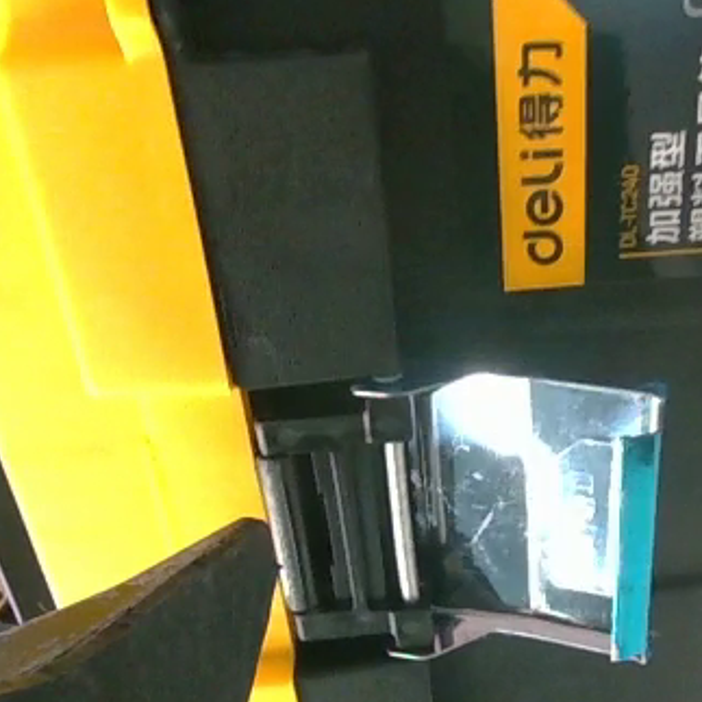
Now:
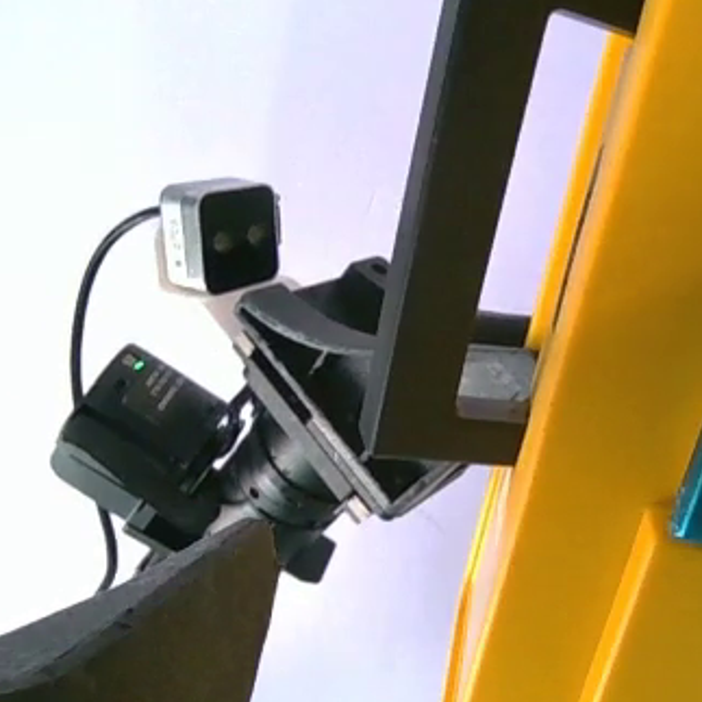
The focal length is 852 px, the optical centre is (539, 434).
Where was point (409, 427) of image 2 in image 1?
moved
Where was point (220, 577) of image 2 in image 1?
on the gripper
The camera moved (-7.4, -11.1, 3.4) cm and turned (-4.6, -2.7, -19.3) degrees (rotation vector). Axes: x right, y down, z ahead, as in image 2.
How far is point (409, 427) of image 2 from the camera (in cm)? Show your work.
Same point in image 1: it moved, so can't triangulate
Estimated depth ~ 21.7 cm
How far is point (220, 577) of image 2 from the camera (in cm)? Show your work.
Same point in image 1: it moves with the camera, so can't triangulate
Estimated depth ~ 12.2 cm
